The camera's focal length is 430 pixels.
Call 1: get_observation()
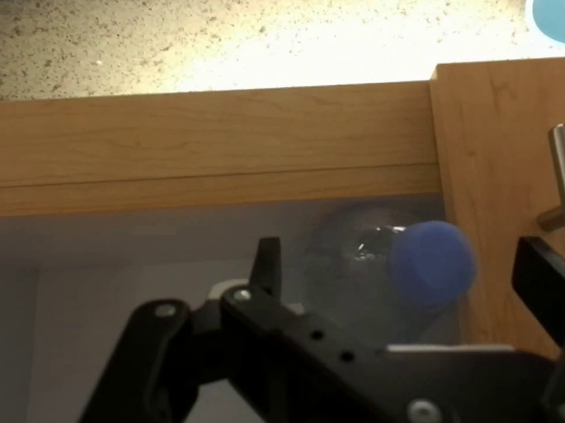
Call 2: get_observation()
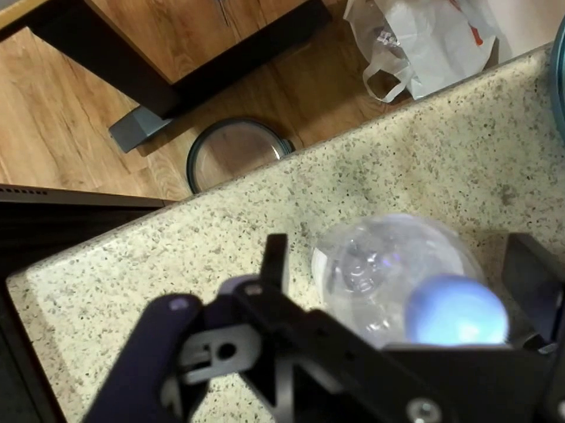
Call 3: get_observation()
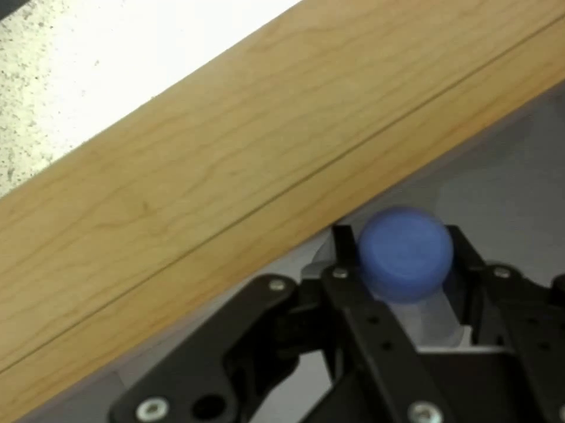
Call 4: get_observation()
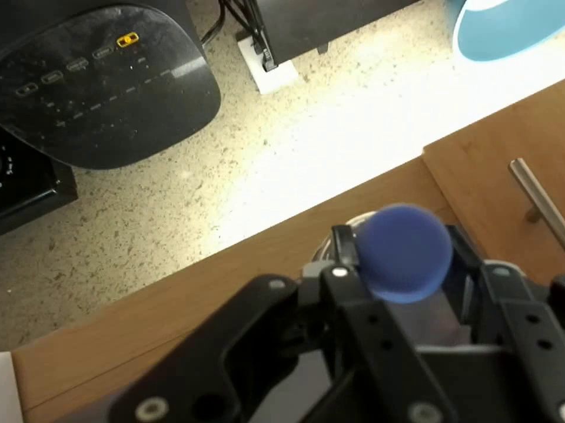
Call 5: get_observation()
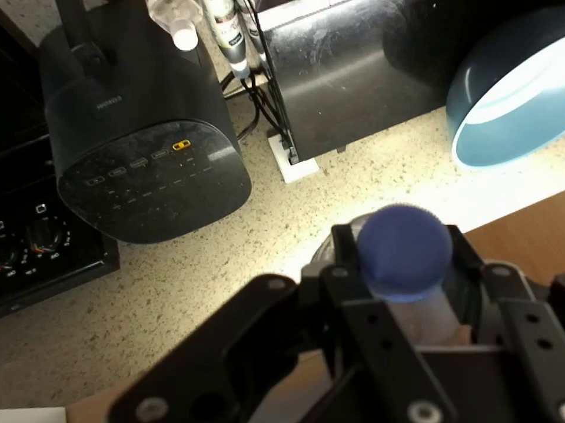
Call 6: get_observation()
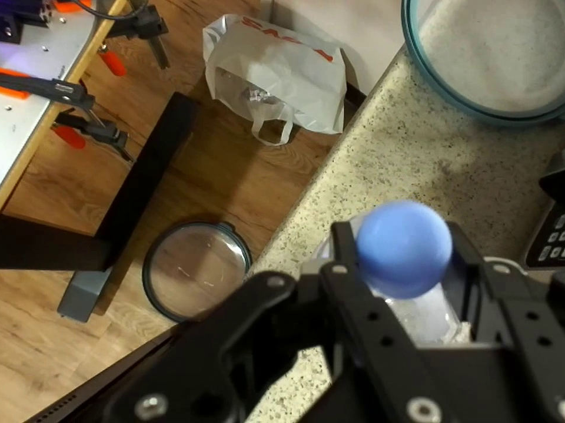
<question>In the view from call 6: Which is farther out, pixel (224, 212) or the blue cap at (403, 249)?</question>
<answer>Pixel (224, 212).</answer>
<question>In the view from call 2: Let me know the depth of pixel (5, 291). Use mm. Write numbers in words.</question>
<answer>Four hundred two millimetres.</answer>
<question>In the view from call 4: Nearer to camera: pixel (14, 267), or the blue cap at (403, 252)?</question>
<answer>The blue cap at (403, 252).</answer>
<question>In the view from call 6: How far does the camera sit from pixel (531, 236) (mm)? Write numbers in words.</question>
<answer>Four hundred thirty-five millimetres.</answer>
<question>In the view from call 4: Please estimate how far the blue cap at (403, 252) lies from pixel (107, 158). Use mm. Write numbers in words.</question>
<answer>Six hundred seventeen millimetres.</answer>
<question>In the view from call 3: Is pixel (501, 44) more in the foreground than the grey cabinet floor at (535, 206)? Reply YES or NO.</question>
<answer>YES.</answer>
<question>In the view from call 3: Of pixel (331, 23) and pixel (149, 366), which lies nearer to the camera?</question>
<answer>Pixel (331, 23).</answer>
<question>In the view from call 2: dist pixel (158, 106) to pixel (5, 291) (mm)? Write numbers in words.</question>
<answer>Seven hundred twenty-eight millimetres.</answer>
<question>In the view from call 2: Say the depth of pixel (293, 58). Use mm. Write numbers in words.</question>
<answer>One thousand two hundred twenty-two millimetres.</answer>
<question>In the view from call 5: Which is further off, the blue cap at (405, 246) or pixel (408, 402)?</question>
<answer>The blue cap at (405, 246).</answer>
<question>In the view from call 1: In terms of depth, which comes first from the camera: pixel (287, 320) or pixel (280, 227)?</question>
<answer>Pixel (287, 320).</answer>
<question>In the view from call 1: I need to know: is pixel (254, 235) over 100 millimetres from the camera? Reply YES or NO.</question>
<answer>YES.</answer>
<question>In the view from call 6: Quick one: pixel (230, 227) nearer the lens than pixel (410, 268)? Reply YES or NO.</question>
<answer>NO.</answer>
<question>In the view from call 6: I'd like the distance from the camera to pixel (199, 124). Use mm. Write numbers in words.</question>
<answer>One thousand three hundred ten millimetres.</answer>
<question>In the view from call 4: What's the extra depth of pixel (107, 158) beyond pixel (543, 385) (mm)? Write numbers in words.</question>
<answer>Six hundred three millimetres.</answer>
